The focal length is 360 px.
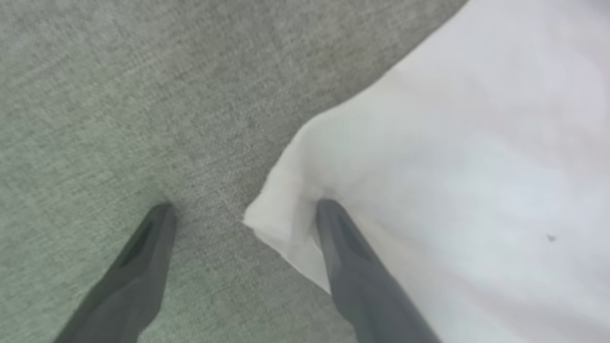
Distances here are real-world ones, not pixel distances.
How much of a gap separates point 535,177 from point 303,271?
67 mm

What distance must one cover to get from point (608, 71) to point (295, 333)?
0.108 meters

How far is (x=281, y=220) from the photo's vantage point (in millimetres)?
94

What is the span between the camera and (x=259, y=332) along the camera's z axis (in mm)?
100

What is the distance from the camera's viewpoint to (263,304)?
9.9cm

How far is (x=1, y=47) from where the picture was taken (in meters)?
0.078

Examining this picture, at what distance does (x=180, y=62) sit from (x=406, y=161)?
61 mm

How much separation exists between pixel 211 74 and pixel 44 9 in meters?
0.042

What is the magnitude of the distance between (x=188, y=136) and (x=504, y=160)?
0.082 m

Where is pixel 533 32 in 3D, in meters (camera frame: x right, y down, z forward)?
(0.055, -0.034, 0.093)

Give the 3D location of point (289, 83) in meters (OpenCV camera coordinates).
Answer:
(-0.004, -0.021, 0.088)

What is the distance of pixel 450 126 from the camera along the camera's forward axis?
9.5 cm

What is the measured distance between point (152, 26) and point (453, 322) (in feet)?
0.374

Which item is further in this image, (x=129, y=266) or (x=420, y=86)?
(x=420, y=86)

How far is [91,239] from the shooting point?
0.089 m

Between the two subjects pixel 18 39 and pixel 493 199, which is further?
pixel 493 199

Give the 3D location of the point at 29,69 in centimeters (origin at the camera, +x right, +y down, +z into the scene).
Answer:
(-6.6, -2.5, 8.0)

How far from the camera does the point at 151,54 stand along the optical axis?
83mm

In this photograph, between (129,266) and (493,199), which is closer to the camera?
(129,266)

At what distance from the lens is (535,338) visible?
0.372ft

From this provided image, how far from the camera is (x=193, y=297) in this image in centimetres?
9.6
